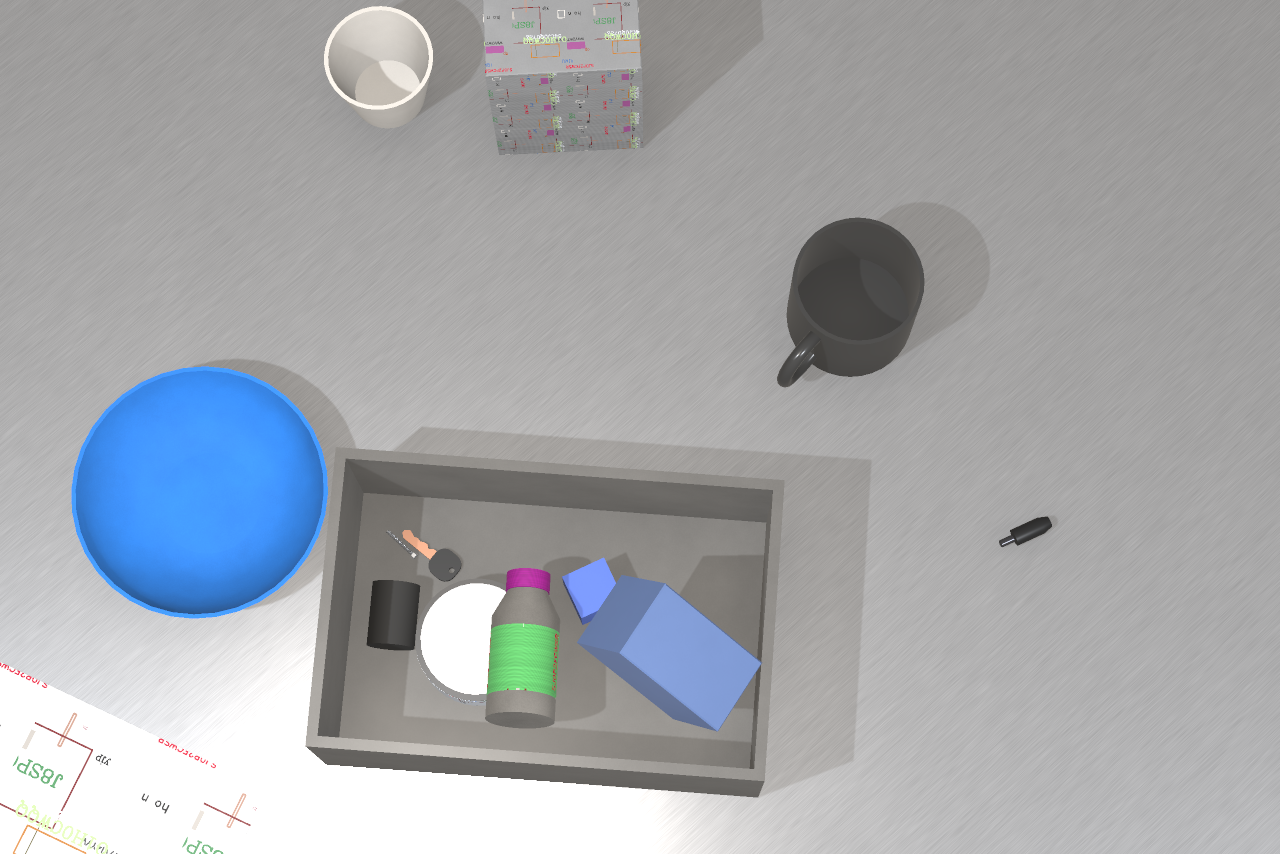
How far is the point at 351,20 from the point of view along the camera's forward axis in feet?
6.513

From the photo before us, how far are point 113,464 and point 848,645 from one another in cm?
53.1

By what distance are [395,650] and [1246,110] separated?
0.730 meters

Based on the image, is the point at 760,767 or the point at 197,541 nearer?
the point at 760,767

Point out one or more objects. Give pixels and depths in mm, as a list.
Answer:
- block (669, 652): 1803 mm
- cube (589, 588): 1934 mm

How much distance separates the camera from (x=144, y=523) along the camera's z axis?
6.482 feet

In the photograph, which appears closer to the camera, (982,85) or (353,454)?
(353,454)

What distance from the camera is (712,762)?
193.9 cm

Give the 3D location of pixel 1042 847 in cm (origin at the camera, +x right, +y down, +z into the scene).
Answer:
(27.7, 28.9, 192.8)

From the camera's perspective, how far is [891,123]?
2.042 m

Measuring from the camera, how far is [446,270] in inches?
79.54

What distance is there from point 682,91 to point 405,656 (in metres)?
0.459

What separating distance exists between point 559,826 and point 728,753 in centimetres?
12.7

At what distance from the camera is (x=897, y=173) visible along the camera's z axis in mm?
2034

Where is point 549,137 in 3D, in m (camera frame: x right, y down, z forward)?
(-0.065, -0.207, 2.005)

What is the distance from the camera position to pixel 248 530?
6.481 ft

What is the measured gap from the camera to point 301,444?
196.4cm
